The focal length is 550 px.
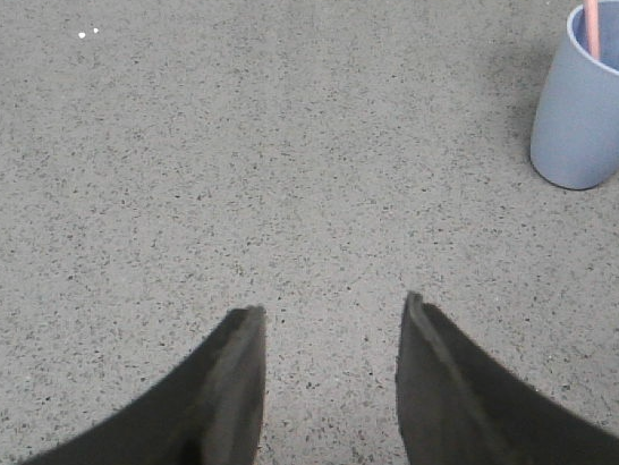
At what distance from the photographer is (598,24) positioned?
33.2cm

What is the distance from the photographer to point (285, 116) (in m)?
0.413

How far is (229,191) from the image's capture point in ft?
1.219

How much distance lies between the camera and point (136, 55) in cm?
44.9

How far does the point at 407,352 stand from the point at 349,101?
33.6 cm

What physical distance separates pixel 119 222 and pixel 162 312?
0.235ft

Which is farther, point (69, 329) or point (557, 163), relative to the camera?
point (557, 163)

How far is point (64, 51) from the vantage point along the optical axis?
44.9 cm

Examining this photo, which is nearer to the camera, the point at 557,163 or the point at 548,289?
the point at 548,289

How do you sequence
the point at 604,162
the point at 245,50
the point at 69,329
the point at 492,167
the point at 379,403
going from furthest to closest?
1. the point at 245,50
2. the point at 492,167
3. the point at 604,162
4. the point at 69,329
5. the point at 379,403

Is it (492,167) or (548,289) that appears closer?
(548,289)

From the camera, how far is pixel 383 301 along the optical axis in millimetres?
326

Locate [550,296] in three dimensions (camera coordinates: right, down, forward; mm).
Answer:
(144, 38, 330)

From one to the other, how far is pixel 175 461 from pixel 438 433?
44mm

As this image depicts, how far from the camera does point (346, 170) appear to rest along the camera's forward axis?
38.4cm

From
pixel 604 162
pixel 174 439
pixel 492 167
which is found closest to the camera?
pixel 174 439

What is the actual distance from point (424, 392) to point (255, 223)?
264 millimetres

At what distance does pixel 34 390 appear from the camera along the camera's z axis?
29.5cm

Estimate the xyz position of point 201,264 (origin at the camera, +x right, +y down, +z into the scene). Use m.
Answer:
(-0.065, 0.019, 0.338)

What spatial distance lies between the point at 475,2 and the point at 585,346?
1.107ft

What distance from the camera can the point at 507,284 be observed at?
33.4 cm

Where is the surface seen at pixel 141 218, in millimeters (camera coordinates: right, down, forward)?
(-106, -9, 358)

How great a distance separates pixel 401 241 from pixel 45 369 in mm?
212
